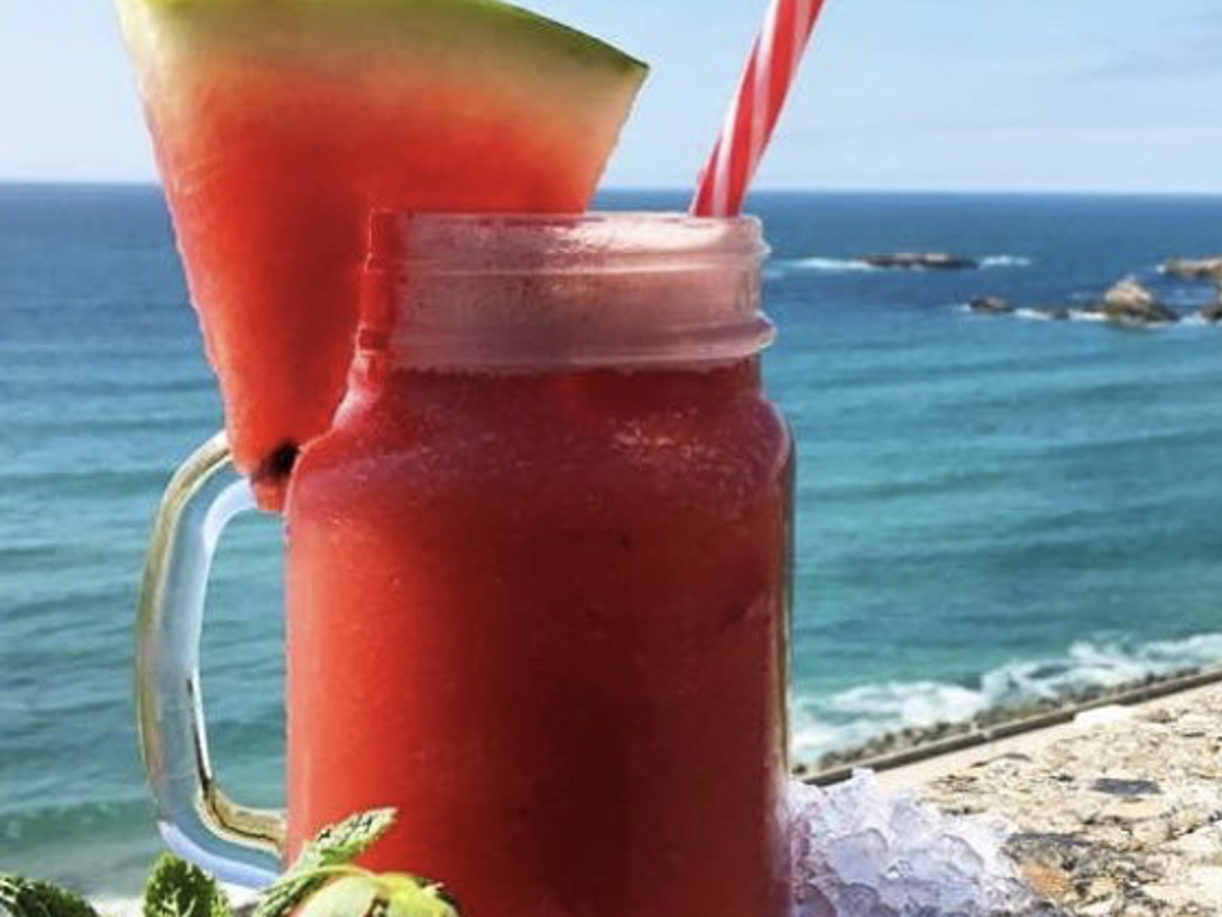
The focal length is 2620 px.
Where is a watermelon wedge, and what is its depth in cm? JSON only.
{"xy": [343, 150], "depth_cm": 43.6}
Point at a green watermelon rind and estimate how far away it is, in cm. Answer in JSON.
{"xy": [350, 25], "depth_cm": 42.6}
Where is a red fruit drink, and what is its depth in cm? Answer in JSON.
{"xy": [557, 599], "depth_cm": 41.0}
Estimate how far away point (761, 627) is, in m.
0.435
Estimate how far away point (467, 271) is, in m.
0.413
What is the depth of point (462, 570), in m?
0.410
